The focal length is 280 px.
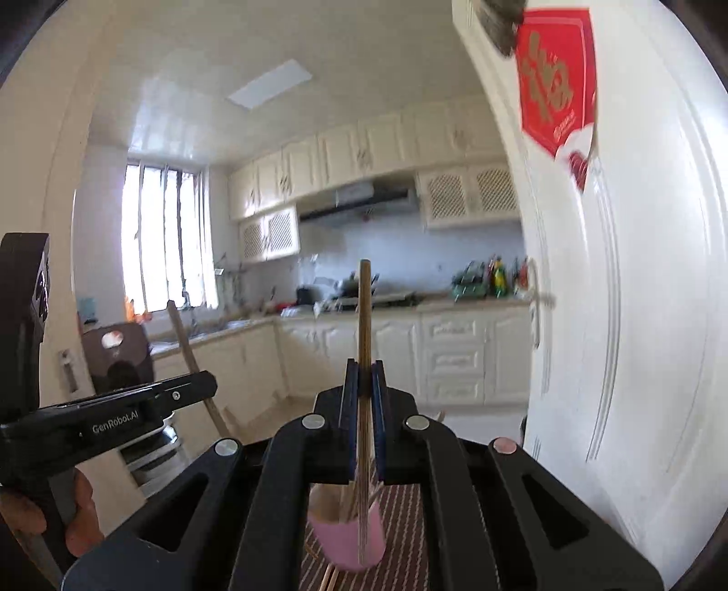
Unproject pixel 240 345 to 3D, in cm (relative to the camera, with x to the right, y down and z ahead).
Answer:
(-76.3, 29.9, 162.4)

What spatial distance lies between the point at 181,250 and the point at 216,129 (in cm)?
86.0

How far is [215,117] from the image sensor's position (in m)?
1.303

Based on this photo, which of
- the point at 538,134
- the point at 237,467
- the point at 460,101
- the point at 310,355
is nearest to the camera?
the point at 237,467

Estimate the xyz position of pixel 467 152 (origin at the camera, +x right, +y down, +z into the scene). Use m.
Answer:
(0.603, -0.837, 1.408)

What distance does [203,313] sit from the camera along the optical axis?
175.7 centimetres

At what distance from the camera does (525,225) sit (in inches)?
24.63

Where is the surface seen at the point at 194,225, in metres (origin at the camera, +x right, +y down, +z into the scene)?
(-1.247, -0.526, 1.761)

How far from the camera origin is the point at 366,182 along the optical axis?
5.511 feet

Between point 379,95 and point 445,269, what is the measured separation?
120.2 cm

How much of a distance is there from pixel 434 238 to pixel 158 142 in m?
2.013

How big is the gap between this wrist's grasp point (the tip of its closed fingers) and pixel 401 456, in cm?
5.9

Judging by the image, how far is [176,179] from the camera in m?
1.594

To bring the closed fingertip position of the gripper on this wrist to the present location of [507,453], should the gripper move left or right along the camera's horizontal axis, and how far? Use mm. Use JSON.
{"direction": "right", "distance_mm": 40}

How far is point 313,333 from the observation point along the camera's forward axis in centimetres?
183.4

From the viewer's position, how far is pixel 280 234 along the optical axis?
1.948 metres

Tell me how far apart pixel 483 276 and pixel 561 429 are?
1.251 m

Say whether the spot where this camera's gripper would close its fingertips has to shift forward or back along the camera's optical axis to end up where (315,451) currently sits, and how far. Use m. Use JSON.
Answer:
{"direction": "back", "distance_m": 0.057}

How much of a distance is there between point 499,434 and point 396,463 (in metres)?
1.494

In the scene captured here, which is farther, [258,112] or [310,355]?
[310,355]

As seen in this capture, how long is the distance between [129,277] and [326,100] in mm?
1615

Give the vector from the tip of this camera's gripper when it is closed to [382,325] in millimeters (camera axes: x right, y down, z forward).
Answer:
(108, 132, 1537)

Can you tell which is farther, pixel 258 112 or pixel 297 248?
pixel 297 248

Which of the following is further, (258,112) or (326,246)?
(326,246)

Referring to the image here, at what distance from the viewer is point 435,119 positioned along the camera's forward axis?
143.3 cm

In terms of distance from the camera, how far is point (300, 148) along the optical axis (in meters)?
1.750

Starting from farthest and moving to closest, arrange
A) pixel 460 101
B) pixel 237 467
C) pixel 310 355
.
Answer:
pixel 310 355, pixel 460 101, pixel 237 467
